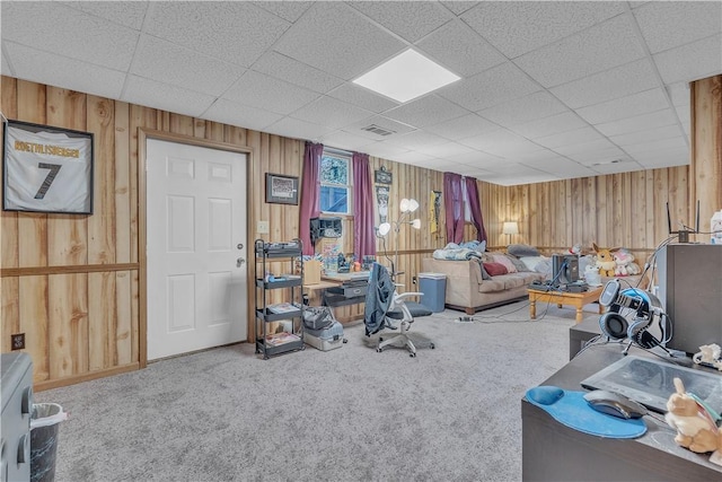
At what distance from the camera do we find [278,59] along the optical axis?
2307 mm

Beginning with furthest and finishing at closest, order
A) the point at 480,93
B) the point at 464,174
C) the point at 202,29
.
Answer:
1. the point at 464,174
2. the point at 480,93
3. the point at 202,29

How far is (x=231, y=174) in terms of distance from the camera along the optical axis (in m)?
3.69

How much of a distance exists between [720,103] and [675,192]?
176 inches

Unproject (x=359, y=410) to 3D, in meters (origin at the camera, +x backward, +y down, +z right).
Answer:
(-2.27, 1.14, -0.01)

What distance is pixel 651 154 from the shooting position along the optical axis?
500cm

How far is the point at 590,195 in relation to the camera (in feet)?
22.8

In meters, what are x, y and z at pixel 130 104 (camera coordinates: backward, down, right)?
(-3.02, -1.22, -2.06)

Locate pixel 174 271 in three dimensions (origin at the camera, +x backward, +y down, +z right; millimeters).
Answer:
(-3336, 302, -1849)

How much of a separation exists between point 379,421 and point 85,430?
1.81 meters

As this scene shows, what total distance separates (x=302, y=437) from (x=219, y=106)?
2.81 metres

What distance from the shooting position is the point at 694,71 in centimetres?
250

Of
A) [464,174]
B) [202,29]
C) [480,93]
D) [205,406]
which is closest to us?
[202,29]

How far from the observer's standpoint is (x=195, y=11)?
1.82 meters

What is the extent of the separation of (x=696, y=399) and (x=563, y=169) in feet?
20.7

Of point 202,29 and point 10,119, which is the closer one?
point 202,29

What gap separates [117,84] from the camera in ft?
8.62

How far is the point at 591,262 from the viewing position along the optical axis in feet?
20.3

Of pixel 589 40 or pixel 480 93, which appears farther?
pixel 480 93

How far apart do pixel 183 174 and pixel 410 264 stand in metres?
3.62

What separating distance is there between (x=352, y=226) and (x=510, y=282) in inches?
111

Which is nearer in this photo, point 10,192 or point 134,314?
point 10,192

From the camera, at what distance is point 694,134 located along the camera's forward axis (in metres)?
2.71
